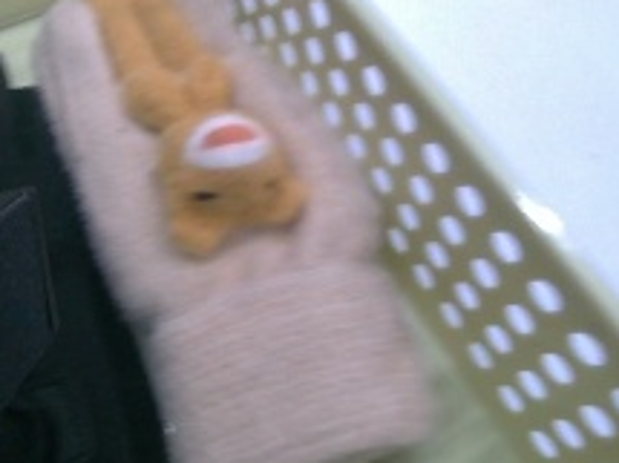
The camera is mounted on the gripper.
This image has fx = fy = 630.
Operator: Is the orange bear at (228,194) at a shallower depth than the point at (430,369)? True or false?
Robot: true
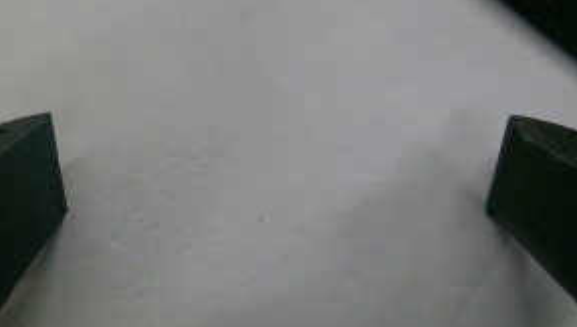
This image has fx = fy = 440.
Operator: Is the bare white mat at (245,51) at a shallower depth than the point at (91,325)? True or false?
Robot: false
